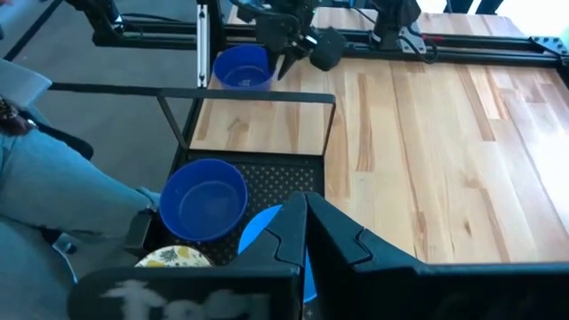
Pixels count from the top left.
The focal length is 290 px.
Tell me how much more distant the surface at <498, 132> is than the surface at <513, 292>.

about 48.5 centimeters

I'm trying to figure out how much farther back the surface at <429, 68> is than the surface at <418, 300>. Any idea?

about 57.2 centimeters

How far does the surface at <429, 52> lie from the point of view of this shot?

about 61.0 centimeters

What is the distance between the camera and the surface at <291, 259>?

about 6.1 centimeters

